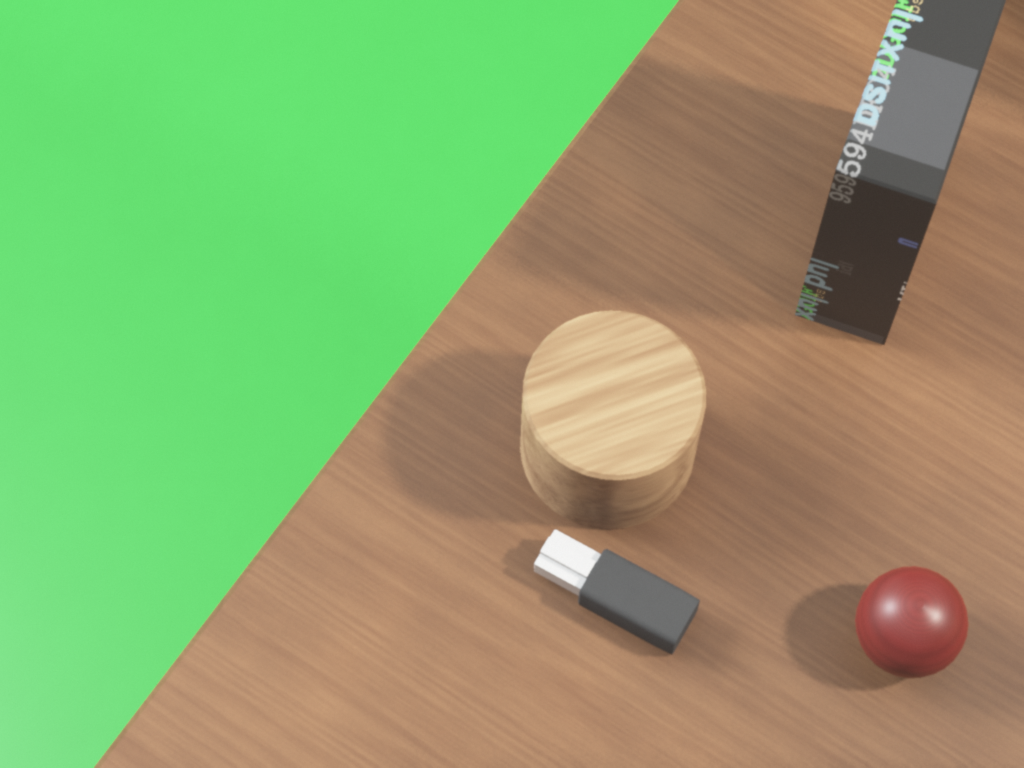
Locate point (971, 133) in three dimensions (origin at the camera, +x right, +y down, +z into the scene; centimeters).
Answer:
(14.0, -7.6, 76.2)

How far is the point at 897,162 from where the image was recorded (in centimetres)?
65.4

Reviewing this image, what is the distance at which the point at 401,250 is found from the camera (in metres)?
1.77

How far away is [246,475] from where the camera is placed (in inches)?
67.11

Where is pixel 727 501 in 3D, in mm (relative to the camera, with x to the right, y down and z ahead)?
(61, 33, 714)

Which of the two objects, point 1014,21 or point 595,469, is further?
point 1014,21

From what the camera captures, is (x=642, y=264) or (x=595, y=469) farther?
(x=642, y=264)

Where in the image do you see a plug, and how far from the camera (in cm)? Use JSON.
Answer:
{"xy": [619, 591], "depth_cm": 69.0}

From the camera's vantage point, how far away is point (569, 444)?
26.61 inches

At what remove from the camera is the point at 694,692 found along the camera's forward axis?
0.69 metres

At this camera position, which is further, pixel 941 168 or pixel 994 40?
pixel 994 40

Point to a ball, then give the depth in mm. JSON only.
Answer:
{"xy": [911, 622], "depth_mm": 669}

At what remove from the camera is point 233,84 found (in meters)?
1.82

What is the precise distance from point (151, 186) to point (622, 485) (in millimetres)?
1162

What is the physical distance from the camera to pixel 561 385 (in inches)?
26.87

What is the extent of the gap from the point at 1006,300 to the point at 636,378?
127 millimetres

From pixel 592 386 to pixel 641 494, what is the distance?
3.3 centimetres

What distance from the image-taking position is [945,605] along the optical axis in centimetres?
67.2

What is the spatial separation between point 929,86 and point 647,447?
0.12 m
